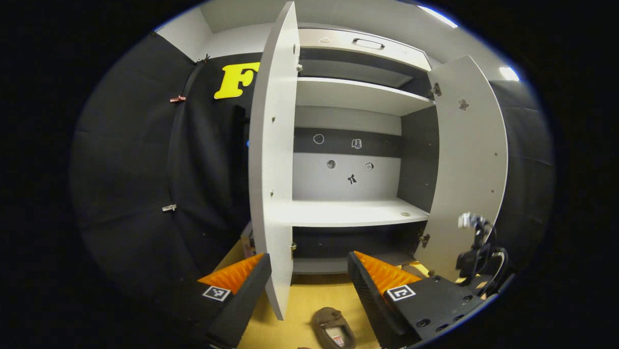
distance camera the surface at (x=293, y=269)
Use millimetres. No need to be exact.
448

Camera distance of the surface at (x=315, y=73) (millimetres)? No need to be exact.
593

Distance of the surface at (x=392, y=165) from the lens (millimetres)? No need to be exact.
683

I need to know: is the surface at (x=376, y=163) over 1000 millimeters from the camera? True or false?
false

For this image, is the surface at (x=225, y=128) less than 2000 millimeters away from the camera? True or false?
true

